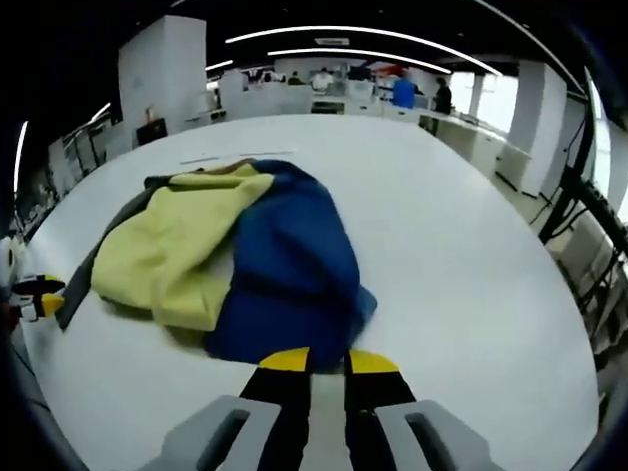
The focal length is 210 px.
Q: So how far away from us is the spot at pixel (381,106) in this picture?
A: Maybe 181.7 cm.
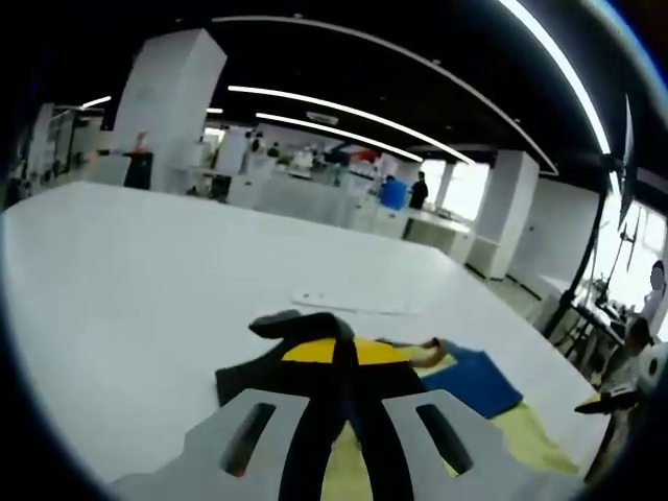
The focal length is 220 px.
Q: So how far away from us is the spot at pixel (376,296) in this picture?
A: Maybe 49.3 cm.
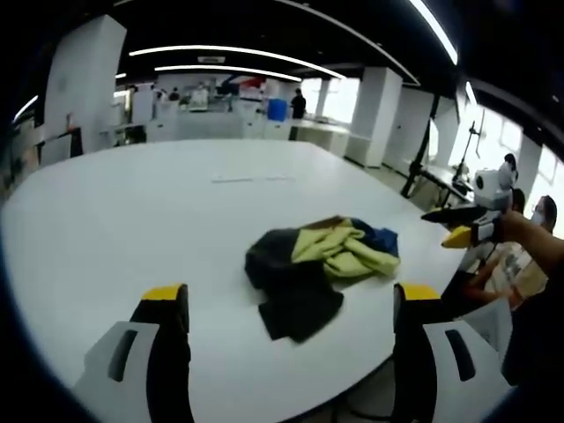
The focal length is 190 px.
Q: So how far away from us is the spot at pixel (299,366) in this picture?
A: Maybe 16.3 cm.
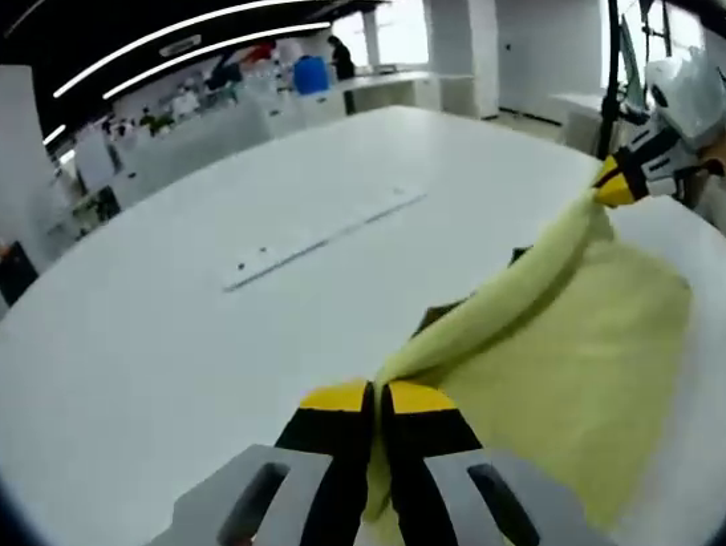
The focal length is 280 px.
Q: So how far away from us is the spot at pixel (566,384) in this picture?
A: Maybe 13.7 cm.
